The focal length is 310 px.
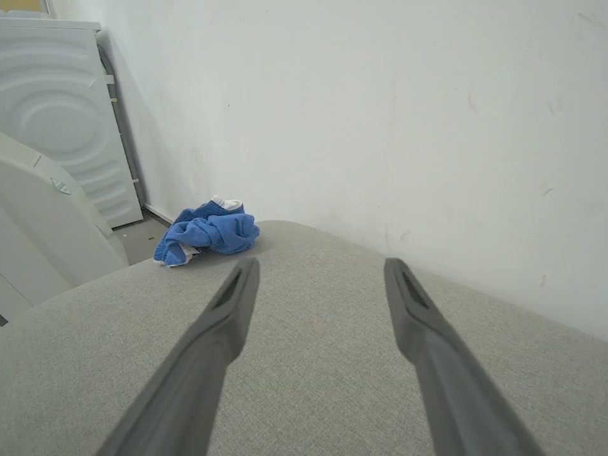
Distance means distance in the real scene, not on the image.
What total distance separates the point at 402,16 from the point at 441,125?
175 millimetres

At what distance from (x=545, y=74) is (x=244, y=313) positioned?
0.472 metres

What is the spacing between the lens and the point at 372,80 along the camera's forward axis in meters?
0.554

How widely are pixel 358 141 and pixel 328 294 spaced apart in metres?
0.354

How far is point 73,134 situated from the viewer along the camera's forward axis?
1.564 metres

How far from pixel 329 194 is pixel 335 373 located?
0.507 metres

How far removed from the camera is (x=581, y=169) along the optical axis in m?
0.364

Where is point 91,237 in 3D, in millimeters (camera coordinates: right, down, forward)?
(-645, 31, 989)

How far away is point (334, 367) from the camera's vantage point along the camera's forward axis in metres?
0.254

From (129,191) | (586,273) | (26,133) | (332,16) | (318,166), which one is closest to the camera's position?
(586,273)

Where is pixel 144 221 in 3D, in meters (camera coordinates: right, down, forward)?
(-0.941, -0.033, 1.920)

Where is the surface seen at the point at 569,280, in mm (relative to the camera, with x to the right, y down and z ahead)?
(372, 72, 401)

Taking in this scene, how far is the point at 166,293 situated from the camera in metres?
0.408

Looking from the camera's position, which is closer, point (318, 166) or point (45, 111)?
point (318, 166)

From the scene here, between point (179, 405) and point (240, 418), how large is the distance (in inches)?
7.53

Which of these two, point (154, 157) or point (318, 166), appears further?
point (154, 157)

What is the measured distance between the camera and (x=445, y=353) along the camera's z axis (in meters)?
0.071

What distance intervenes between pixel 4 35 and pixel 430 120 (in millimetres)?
1727

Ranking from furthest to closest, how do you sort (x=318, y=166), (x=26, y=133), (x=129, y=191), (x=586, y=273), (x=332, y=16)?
(x=129, y=191) > (x=26, y=133) > (x=318, y=166) > (x=332, y=16) > (x=586, y=273)

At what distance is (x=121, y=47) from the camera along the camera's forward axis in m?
1.406

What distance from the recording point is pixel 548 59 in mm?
365

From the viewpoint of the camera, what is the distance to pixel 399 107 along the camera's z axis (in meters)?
0.530

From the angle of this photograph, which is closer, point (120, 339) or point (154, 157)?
point (120, 339)
